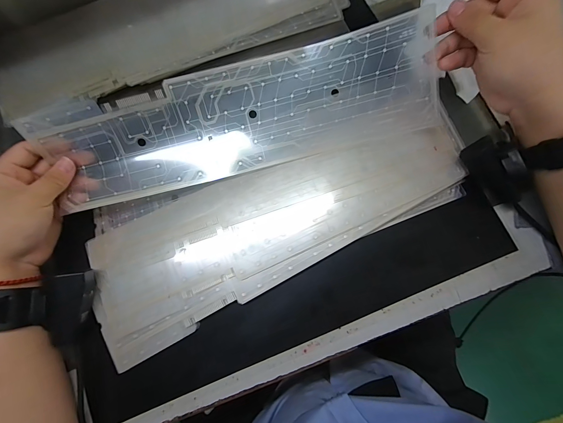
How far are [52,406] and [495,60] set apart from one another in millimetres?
504

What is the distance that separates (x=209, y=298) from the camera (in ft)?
0.957

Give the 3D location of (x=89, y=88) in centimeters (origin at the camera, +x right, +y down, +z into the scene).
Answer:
(-23.4, -14.9, 33.8)

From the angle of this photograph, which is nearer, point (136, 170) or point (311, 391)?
point (136, 170)

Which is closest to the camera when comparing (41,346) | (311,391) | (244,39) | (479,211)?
(41,346)

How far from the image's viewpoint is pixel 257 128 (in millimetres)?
308

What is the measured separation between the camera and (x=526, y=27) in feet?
0.729

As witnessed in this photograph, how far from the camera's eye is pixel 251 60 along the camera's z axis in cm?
29.2

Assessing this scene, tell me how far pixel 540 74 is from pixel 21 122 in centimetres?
45.6

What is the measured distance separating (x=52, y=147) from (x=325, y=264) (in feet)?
1.018

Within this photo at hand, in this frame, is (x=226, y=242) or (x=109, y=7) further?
(x=109, y=7)

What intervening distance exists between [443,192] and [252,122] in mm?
229

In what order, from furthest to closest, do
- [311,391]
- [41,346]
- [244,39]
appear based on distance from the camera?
[311,391], [244,39], [41,346]

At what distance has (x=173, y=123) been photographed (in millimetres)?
301

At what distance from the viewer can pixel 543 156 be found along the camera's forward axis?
9.98 inches

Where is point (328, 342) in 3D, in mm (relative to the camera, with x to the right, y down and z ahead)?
(49, 136, 287)

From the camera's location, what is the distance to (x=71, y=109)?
0.892 ft

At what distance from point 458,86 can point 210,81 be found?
296 millimetres

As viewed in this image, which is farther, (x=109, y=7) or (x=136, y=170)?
(x=109, y=7)

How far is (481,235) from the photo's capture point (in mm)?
306

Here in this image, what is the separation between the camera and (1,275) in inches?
9.88

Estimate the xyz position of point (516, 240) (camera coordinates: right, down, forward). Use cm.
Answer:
(25.6, 3.2, 30.2)

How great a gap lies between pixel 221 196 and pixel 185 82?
12.3 cm
